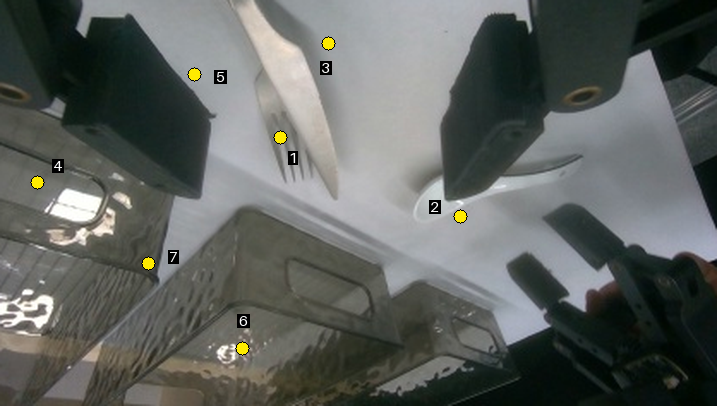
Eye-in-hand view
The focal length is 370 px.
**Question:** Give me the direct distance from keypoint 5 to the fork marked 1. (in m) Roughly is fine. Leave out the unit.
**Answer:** 0.06

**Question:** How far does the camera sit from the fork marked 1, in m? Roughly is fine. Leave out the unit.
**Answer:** 0.23

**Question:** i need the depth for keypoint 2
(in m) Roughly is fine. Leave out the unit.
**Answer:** 0.31

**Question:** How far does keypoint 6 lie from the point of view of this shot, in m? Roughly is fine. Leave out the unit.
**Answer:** 0.42

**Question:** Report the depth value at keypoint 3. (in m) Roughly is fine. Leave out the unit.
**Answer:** 0.19

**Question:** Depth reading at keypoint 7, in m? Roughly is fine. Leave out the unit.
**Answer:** 0.18

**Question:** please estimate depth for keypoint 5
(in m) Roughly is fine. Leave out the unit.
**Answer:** 0.19

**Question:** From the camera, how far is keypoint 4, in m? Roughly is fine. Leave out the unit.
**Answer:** 0.22

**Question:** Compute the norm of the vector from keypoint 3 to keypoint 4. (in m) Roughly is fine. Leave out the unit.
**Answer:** 0.19

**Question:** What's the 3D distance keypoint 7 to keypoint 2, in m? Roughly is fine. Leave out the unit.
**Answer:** 0.23

